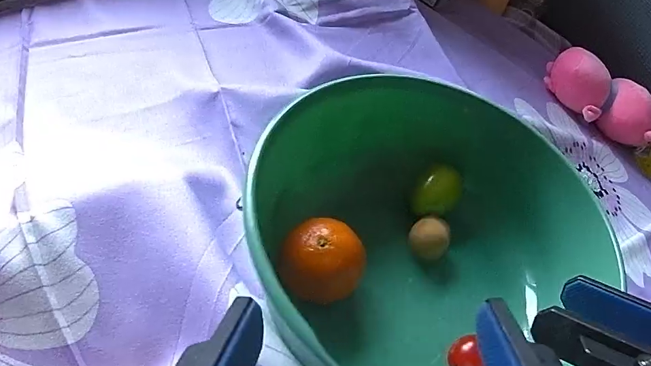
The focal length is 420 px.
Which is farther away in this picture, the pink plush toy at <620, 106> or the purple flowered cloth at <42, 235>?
The pink plush toy.

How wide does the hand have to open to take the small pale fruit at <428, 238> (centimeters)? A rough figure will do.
Somewhere near 3 centimeters.

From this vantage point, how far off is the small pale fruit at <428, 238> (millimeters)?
That's 250 millimeters.

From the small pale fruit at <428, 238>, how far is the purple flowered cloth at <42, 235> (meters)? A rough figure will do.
Estimated: 0.22 meters.

